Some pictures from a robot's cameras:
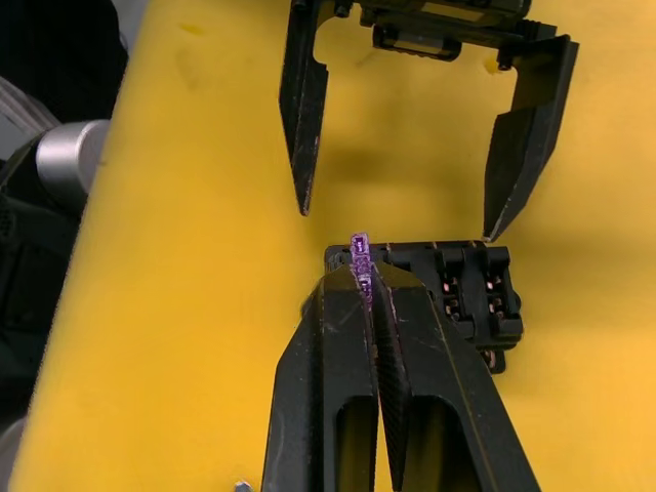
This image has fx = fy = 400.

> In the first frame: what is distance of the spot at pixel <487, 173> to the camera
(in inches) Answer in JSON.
{"value_in": 6.4}
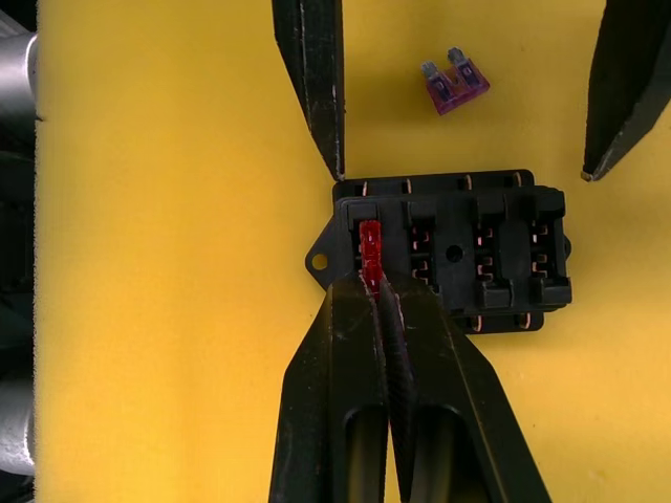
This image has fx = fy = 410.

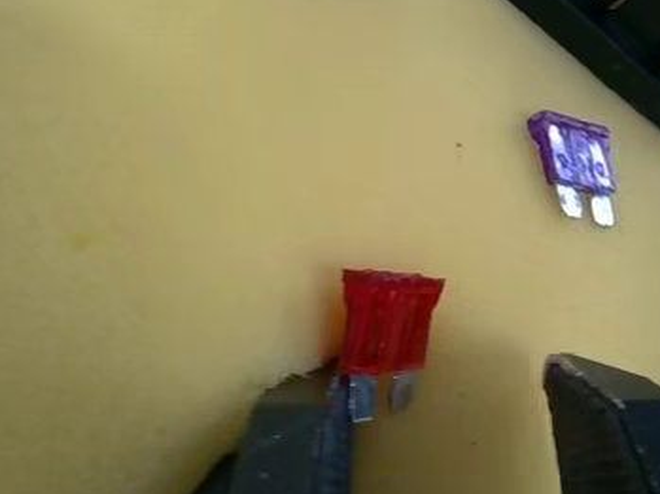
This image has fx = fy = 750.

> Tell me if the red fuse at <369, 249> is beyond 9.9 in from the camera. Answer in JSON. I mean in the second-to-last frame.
{"value": false}
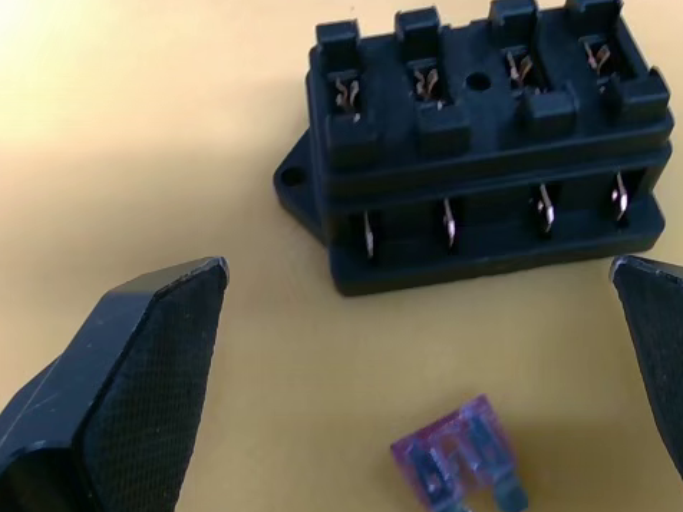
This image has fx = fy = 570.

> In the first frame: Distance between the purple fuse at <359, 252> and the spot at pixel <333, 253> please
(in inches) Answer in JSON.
{"value_in": 1.7}
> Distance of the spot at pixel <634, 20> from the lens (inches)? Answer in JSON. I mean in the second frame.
{"value_in": 3.6}
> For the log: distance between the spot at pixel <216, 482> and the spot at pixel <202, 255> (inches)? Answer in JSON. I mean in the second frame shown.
{"value_in": 2.9}
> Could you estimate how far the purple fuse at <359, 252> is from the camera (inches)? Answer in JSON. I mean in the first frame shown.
{"value_in": 4.1}
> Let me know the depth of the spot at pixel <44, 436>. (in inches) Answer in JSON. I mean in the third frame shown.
{"value_in": 2.8}
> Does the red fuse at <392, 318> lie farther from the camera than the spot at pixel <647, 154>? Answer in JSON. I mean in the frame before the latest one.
{"value": false}
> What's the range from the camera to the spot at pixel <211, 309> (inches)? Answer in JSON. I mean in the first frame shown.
{"value_in": 6.1}
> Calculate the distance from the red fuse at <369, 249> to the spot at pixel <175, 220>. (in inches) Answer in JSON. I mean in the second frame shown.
{"value_in": 2.8}
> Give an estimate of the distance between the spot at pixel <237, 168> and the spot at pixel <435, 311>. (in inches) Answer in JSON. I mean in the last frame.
{"value_in": 2.3}
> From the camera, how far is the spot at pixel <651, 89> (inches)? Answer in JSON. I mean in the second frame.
{"value_in": 3.5}
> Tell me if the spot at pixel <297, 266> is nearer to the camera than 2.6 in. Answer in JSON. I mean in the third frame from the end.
{"value": false}
